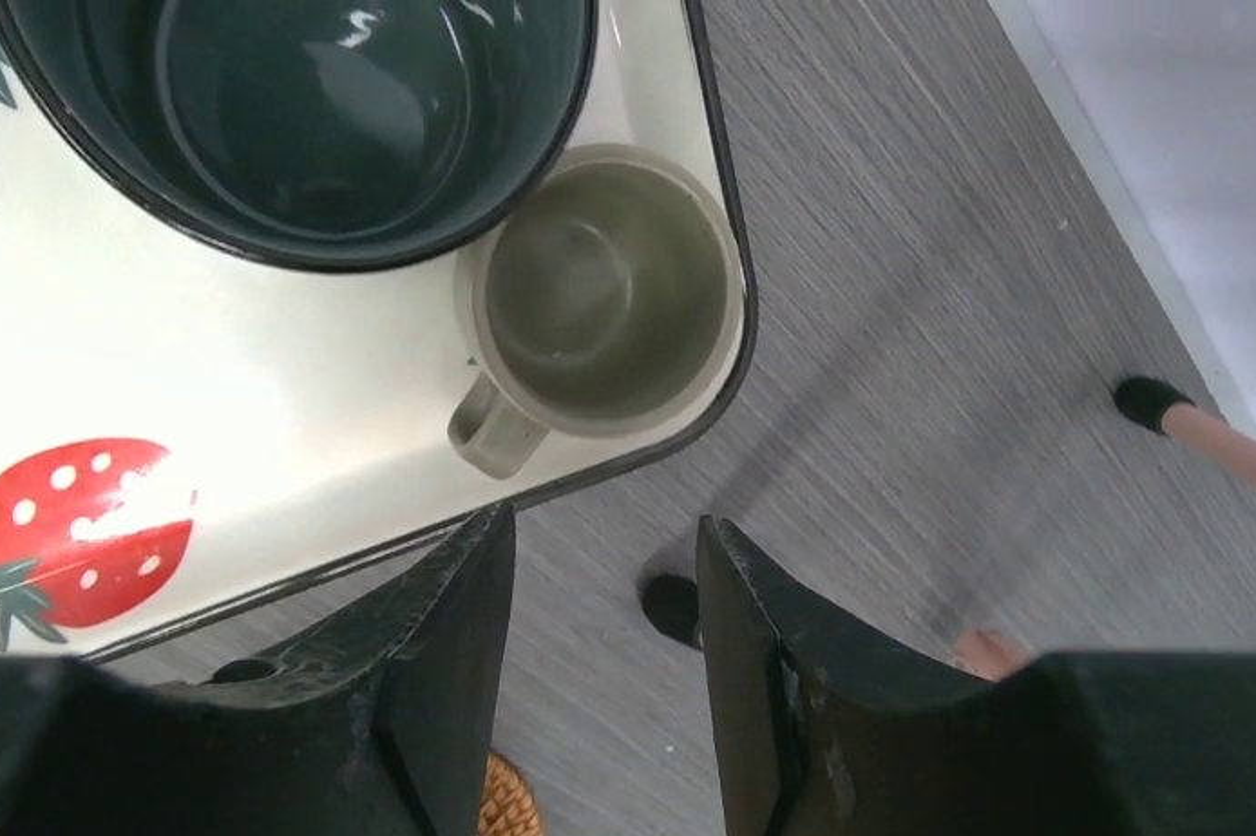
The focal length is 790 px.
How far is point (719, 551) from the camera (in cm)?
11.7
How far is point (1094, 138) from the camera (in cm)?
29.8
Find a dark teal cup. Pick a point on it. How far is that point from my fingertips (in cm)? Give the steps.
Where the fingertips would meet: pixel (598, 525), depth: about 14.9 cm
Dark teal cup: pixel (330, 134), depth: about 19.8 cm
Ahead = object depth - fingertip depth = 19.8 - 14.9 = 4.9 cm
Right of the fingertips: about -6.9 cm
Down from the fingertips: about -9.4 cm
Distance = sqrt(ahead^2 + right^2 + down^2) = sqrt(4.9^2 + (-6.9)^2 + (-9.4)^2) = 12.6 cm
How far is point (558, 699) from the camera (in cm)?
25.9
